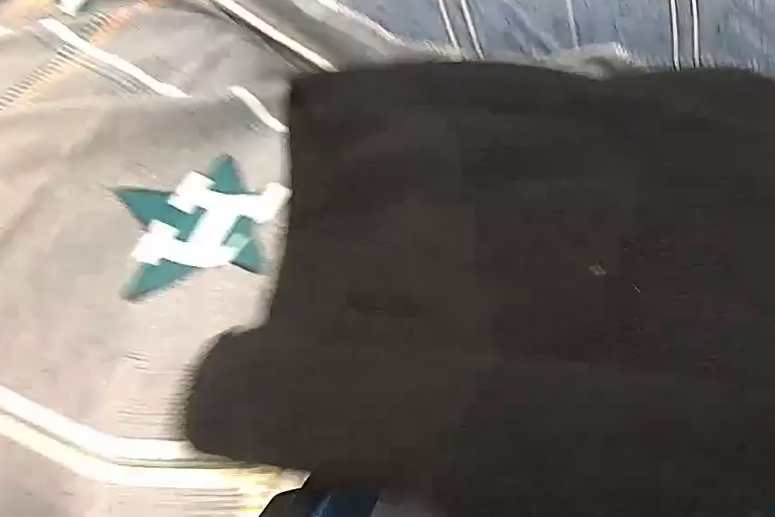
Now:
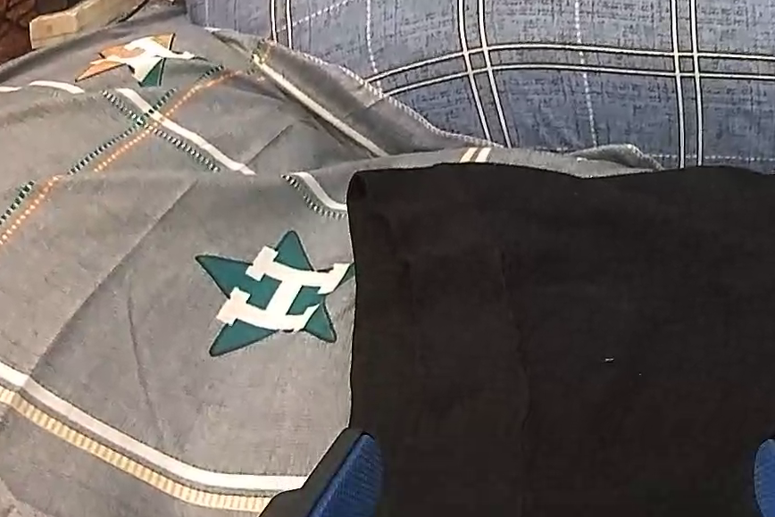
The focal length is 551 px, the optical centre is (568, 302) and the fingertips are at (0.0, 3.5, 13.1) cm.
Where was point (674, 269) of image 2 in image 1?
[684, 166]
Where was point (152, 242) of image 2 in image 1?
[64, 178]
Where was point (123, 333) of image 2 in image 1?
[28, 284]
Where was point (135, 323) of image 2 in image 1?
[41, 271]
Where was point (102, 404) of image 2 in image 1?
[2, 367]
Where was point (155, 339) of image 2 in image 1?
[63, 288]
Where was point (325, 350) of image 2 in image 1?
[255, 284]
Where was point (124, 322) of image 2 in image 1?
[29, 271]
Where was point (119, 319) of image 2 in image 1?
[24, 268]
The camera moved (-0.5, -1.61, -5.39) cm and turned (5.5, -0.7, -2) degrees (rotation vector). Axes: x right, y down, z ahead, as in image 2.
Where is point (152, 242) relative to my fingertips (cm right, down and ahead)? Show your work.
Same point in image 1: (64, 178)
Lens distortion: too large to triangulate
Estimated depth ≈ 22.8 cm
Right of the camera ≈ -21.9 cm
Down from the camera ≈ -3.2 cm
Offset = (right, down, depth) - fingertips = (-21.9, -3.2, 22.8) - (0.0, 3.5, 13.1) = (-21.9, -6.7, 9.7) cm
Between the fingers? no
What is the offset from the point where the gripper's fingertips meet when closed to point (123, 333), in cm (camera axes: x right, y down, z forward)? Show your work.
Same point in image 1: (28, 284)
Lens distortion: too large to triangulate
Estimated depth ≈ 19.6 cm
Right of the camera ≈ -20.9 cm
Down from the camera ≈ 1.4 cm
Offset = (right, down, depth) - fingertips = (-20.9, 1.4, 19.6) - (0.0, 3.5, 13.1) = (-20.9, -2.1, 6.5) cm
Between the fingers? no
